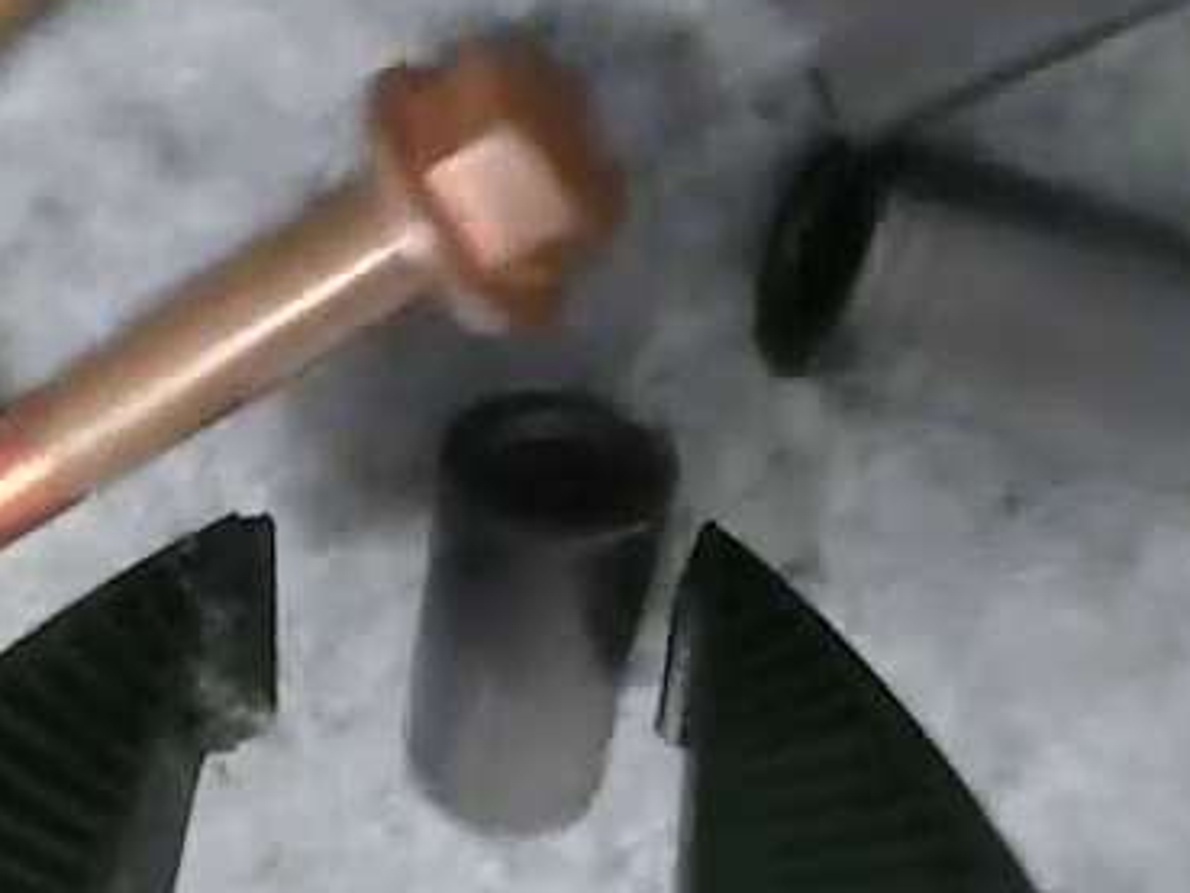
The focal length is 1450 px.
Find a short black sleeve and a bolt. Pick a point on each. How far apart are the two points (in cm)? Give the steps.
Short black sleeve: at (533, 601), depth ≈ 11.2 cm
Bolt: at (291, 311), depth ≈ 10.4 cm
Offset across the image ≈ 2.9 cm
Depth offset = 11.2 - 10.4 = 0.8 cm
Straight-line distance = √(offset across the image² + depth offset²) = √(2.9² + 0.8²) = 3.0 cm
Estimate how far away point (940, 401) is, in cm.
10.1
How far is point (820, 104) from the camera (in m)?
0.105
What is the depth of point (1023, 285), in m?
0.095
